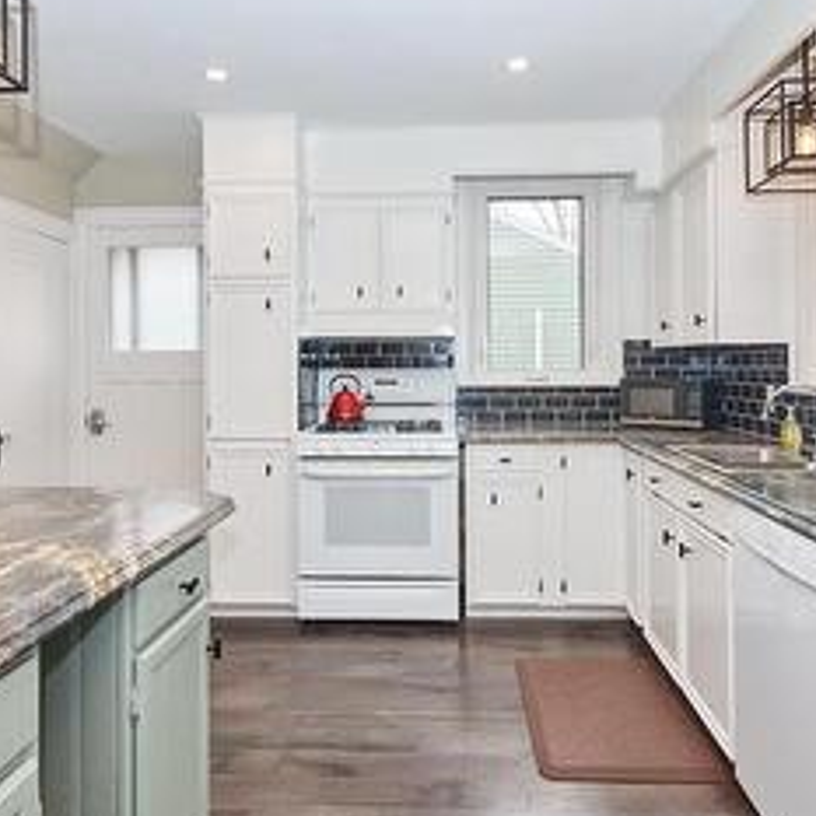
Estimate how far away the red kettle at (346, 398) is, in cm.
418.4
